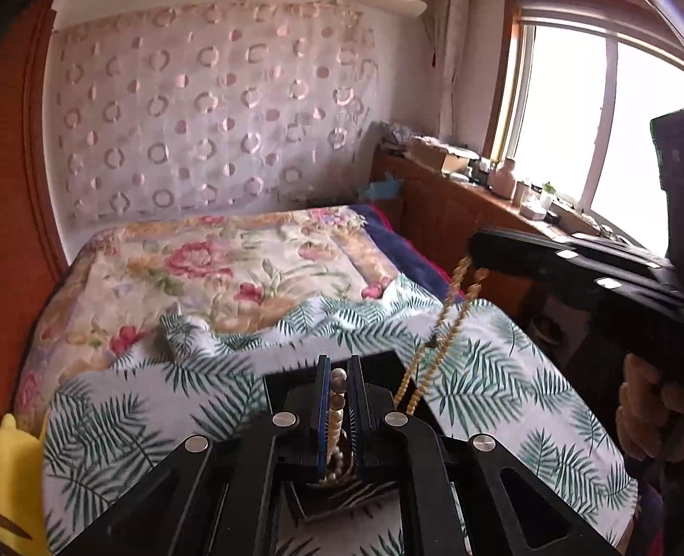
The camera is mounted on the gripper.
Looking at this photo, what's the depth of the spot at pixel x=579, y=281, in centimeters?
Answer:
About 7.9 cm.
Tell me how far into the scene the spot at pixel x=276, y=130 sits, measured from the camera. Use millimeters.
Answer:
1706 mm.
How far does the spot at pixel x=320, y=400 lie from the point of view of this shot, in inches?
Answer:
Maybe 3.3 in.
